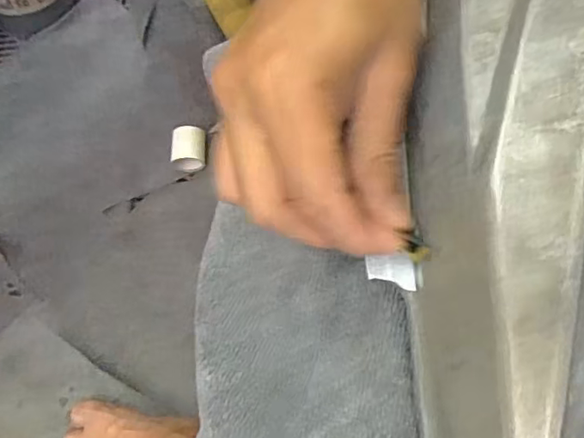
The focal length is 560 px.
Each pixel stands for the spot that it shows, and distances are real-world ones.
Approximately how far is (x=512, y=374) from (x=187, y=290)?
0.596 meters

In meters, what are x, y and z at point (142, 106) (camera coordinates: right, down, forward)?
(-0.230, -0.173, 0.870)

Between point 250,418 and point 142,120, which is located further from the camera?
point 142,120

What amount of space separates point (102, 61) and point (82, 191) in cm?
23.3

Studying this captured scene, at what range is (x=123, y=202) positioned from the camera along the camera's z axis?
31.50 inches

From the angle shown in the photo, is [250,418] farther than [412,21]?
Yes

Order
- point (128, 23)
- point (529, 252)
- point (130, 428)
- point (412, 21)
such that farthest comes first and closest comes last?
point (128, 23), point (130, 428), point (412, 21), point (529, 252)

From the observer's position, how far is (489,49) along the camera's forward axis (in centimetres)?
20.9

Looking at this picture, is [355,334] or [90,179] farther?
[90,179]

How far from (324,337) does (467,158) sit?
11.0 cm

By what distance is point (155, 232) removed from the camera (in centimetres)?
77.5

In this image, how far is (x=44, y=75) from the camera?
90.4cm

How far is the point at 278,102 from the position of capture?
0.612 feet

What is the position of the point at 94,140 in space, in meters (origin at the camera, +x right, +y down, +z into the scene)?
(-0.300, -0.119, 0.855)

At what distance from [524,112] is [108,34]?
876 mm

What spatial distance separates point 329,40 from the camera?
0.186 m

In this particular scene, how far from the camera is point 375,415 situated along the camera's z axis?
225mm

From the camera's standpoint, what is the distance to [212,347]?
0.874ft

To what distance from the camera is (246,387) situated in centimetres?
24.9

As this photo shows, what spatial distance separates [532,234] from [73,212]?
733mm

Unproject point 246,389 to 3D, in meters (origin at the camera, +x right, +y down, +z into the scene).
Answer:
(-0.020, 0.075, 0.249)

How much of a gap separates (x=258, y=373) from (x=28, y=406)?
561mm

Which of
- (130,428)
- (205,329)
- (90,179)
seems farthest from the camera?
(90,179)
